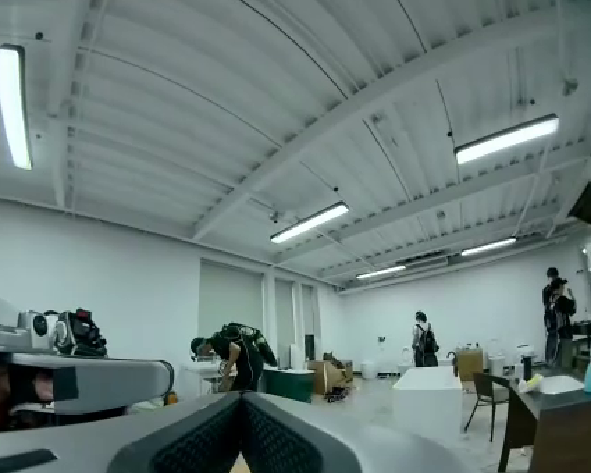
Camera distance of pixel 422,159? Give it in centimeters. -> 230.6 cm
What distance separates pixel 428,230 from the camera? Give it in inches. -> 152.6 in
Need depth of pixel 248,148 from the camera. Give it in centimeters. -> 196.8 cm
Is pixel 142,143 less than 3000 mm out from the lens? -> yes
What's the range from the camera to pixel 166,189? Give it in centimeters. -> 219.6 cm
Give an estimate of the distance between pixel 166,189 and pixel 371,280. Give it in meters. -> 5.081 m
